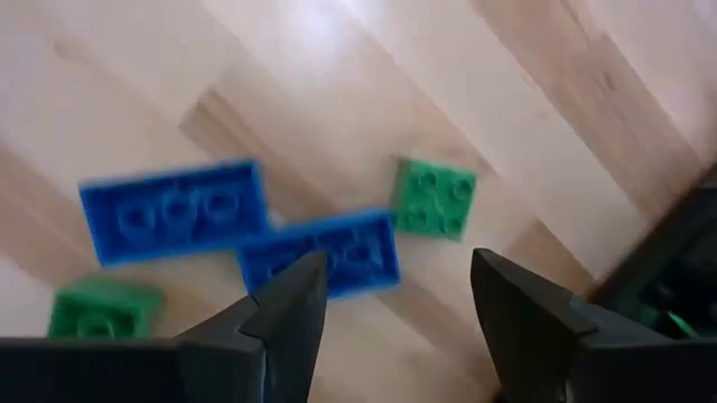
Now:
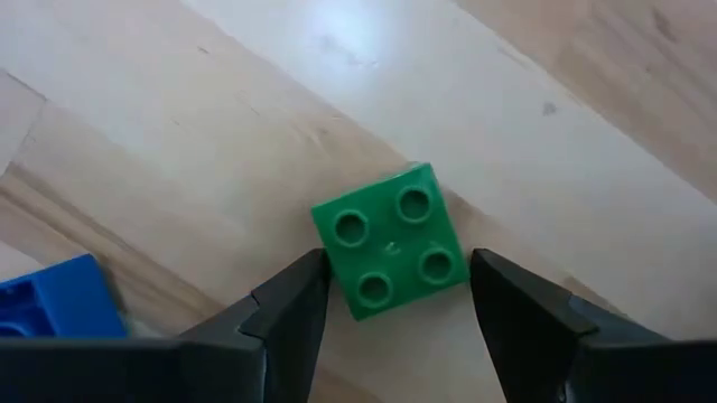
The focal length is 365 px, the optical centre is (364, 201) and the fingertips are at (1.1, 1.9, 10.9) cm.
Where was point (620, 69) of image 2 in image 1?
[584, 101]
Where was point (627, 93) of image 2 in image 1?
[586, 116]
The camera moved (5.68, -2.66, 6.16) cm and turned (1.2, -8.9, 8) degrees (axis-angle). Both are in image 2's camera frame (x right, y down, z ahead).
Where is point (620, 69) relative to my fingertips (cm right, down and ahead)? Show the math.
Same point in image 1: (584, 101)
Lens distortion: small
Corrected for the turn = (584, 101) rotated by (-1.2, 8.9, -8) degrees = (650, 61)
Shift in x = 650 − 620 = 30 px
Pixels from centre = 650 − 364 = 286 px
Depth = (focal length × move right − pixels from centre × move ahead) ÷ shift = (365 × 5.68 − 286 × 6.16) ÷ 30 = (2073.2 − 1761.76) ÷ 30 = 311.44 ÷ 30 = 10.4 cm
Right of the camera = (x − centre x) × depth ÷ focal length = (620 − 364) × 10.4 ÷ 365 = 7.3 cm
Down from the camera = (y − centre y) × depth ÷ focal length = (69 − 201) × 10.4 ÷ 365 = -3.8 cm
Offset = (right, down, depth) − fingertips = (7.3, -3.8, 10.4) − (1.1, 1.9, 10.9) = (6.2, -5.7, -0.5) cm
Between the fingers? no
